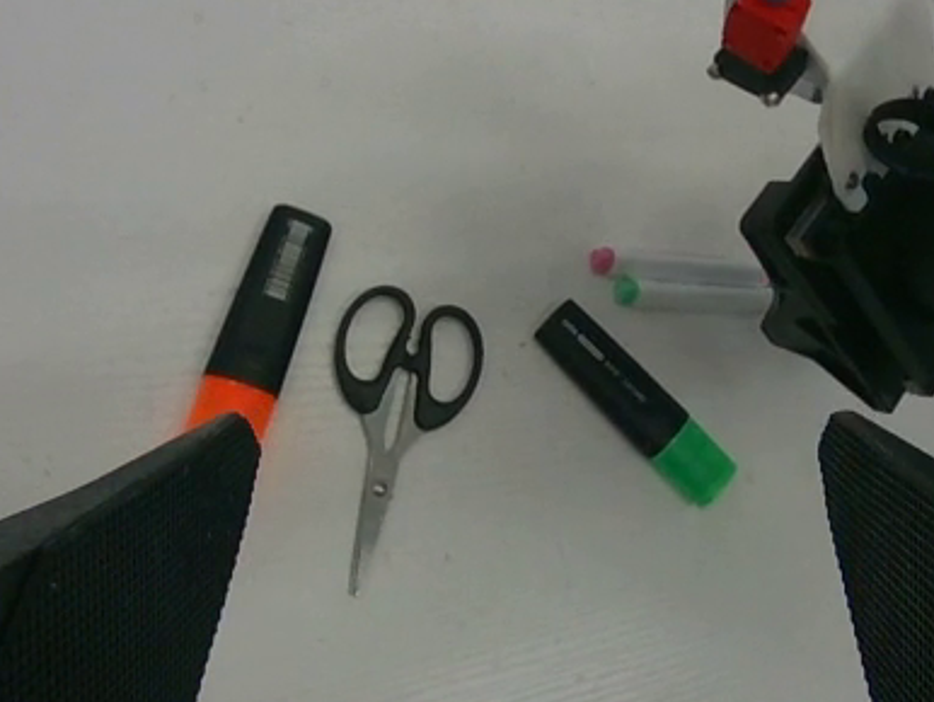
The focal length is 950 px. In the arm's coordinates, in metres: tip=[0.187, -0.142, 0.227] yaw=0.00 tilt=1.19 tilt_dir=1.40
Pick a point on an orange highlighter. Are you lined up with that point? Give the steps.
Orange highlighter: at (250, 364)
Spot straight below the gripper: (310, 563)
Offset right in the image ≈ -0.029 m
Offset up in the image ≈ 0.067 m
Image right, in the arm's axes = (cos(yaw), sin(yaw)) = (cos(0.00), sin(0.00)) = (1.000, 0.000)
Image up, in the arm's axes = (-sin(yaw), cos(yaw)) = (0.000, 1.000)
Move = offset right × image right + offset up × image up = -0.029 × (1.000, 0.000) + 0.067 × (0.000, 1.000) = (-0.029, 0.067) m
Target = tip + move = (0.187, -0.142) + (-0.029, 0.067) = (0.158, -0.075) m
Length of the move = √((-0.029)² + 0.067²) = 0.073 m
Lined up (within 0.02 m)? 0.073 ≥ 0.02, so no
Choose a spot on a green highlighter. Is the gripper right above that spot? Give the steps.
Green highlighter: at (620, 388)
Spot straight below the gripper: (310, 563)
Offset right in the image ≈ 0.119 m
Offset up in the image ≈ 0.074 m
Image right, in the arm's axes = (cos(yaw), sin(yaw)) = (cos(0.00), sin(0.00)) = (1.000, 0.000)
Image up, in the arm's axes = (-sin(yaw), cos(yaw)) = (0.000, 1.000)
Move = offset right × image right + offset up × image up = 0.119 × (1.000, 0.000) + 0.074 × (0.000, 1.000) = (0.119, 0.074) m
Target = tip + move = (0.187, -0.142) + (0.119, 0.074) = (0.306, -0.068) m
Length of the move = √(0.119² + 0.074²) = 0.140 m
Lined up (within 0.02 m)? 0.140 ≥ 0.02, so no
